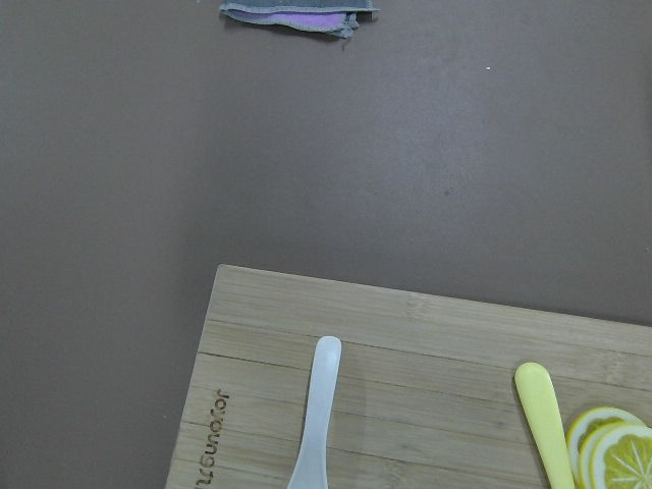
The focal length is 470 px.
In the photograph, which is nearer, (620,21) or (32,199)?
(32,199)

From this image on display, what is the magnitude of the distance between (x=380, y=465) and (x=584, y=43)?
38.3 centimetres

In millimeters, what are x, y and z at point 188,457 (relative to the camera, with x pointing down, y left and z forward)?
(138, 89, 302)

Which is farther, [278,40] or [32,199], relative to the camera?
[278,40]

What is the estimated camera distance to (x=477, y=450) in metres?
0.298

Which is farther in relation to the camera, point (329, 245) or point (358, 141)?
point (358, 141)

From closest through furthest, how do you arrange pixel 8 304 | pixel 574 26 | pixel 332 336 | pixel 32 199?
pixel 332 336, pixel 8 304, pixel 32 199, pixel 574 26

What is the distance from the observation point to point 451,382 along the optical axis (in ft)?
1.021

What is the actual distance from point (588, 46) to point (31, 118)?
19.03 inches

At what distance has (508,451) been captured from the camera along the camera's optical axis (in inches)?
11.70

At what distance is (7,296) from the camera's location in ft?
1.164

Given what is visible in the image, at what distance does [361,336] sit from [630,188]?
0.242 m

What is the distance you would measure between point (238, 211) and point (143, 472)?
0.195m

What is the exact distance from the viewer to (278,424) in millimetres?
307

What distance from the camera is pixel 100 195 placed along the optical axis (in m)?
0.378

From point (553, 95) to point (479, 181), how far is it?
4.11 inches

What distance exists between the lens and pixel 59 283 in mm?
357

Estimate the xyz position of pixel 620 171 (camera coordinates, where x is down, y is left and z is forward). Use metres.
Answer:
(-0.056, -0.232, 0.371)

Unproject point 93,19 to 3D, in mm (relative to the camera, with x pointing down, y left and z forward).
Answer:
(-205, 215, 431)

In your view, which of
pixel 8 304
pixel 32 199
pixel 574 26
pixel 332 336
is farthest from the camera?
pixel 574 26

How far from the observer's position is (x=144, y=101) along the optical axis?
0.404 meters

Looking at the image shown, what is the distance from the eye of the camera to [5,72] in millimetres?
417

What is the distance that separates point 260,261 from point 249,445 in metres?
0.129
